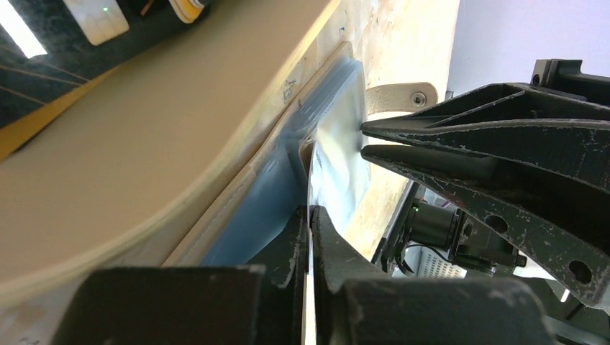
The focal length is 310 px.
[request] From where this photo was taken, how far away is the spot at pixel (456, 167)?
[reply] 15.4 centimeters
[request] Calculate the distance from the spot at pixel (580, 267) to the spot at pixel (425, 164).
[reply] 7.3 centimeters
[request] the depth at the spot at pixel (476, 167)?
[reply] 15.1 centimeters
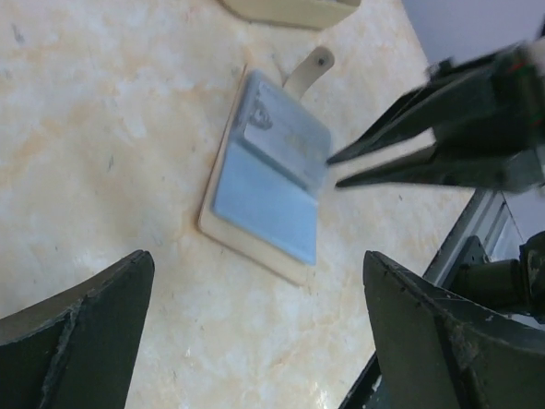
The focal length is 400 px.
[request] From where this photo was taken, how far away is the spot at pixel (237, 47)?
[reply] 32.9 centimeters
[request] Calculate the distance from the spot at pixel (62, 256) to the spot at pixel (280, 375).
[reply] 16.2 centimeters
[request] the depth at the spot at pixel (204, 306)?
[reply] 24.3 centimeters
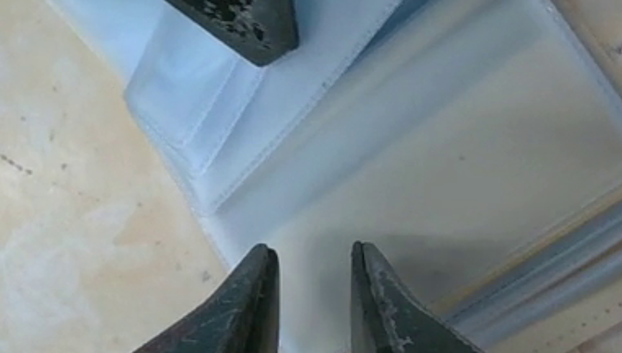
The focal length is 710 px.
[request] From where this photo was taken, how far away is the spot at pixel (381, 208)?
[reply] 16.4 centimeters
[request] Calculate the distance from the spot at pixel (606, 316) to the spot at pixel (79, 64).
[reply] 15.2 centimeters
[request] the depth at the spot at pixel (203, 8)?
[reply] 13.7 centimeters
